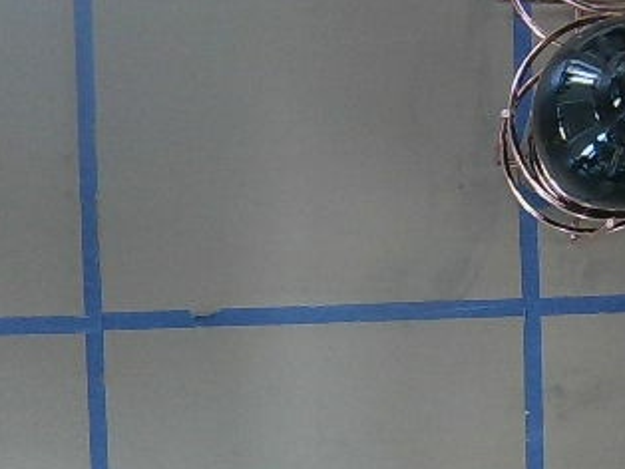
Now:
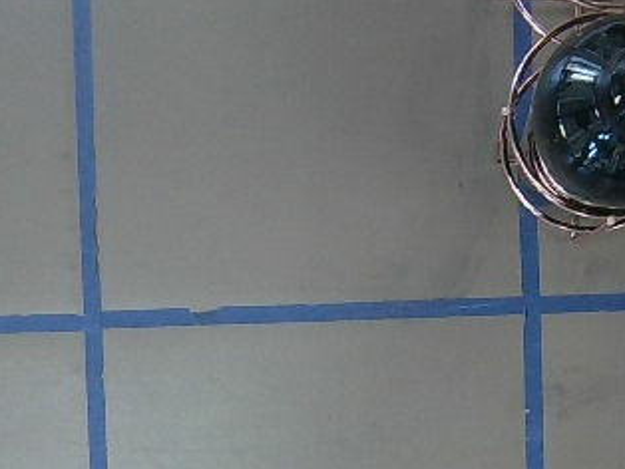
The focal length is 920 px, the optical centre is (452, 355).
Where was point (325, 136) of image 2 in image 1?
[325, 138]
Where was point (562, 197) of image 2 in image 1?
[561, 199]
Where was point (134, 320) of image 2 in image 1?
[135, 322]
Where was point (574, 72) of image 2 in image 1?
[573, 75]
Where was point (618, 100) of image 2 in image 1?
[617, 103]
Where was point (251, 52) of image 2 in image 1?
[252, 55]
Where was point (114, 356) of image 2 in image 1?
[115, 358]
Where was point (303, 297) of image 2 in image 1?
[304, 299]
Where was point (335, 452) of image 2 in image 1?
[335, 453]
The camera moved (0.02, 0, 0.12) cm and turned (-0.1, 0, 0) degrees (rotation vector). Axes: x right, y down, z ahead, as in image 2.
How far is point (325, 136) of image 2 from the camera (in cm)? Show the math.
Same point in image 1: (325, 138)
Lens distortion: small
Corrected for the turn = (325, 138) rotated by (0.1, 0, 0) degrees = (325, 136)
Disparity in x = 325 - 325 = 0 px, too small to triangulate
Depth by eye: about 50.6 cm
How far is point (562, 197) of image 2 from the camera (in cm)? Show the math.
Same point in image 1: (561, 199)
Lens distortion: small
Corrected for the turn = (561, 199) rotated by (0.1, 0, 0) degrees = (561, 197)
Disparity in x = 561 - 562 = -1 px, too small to triangulate
Depth by eye: about 39.1 cm
